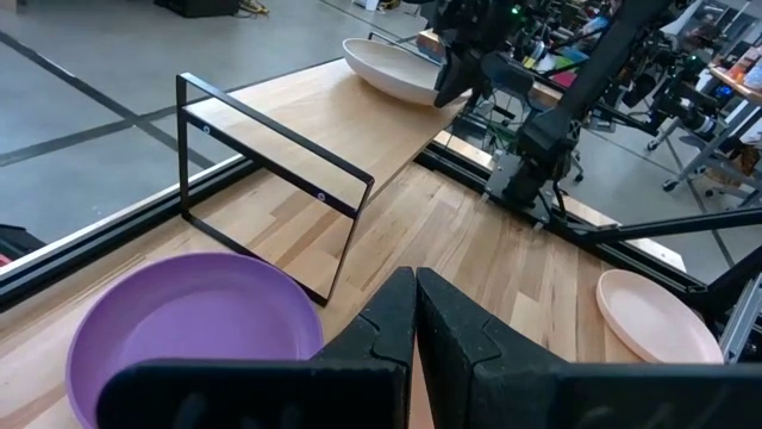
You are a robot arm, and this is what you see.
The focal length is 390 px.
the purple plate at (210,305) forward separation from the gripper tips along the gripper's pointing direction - 23 cm.
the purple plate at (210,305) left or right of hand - Left.
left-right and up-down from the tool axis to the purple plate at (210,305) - Left 18 cm; down 15 cm.
